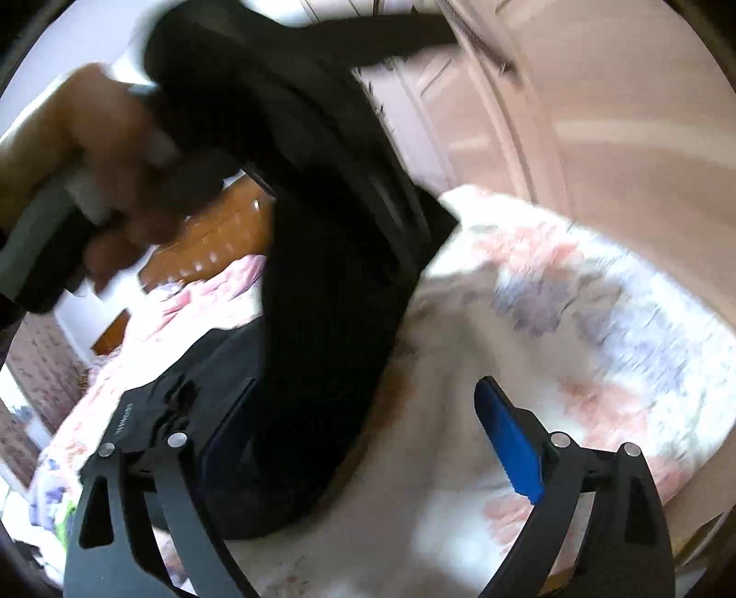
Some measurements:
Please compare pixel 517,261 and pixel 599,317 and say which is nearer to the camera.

Pixel 599,317

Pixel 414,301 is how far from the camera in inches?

~10.5 inches

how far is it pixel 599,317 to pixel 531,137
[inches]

~9.0 inches

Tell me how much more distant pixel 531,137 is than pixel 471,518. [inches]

~5.9 inches

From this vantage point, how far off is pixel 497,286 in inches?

~8.8 inches

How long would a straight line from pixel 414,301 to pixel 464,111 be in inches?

~13.9 inches

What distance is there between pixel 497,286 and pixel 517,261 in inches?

~1.7 inches

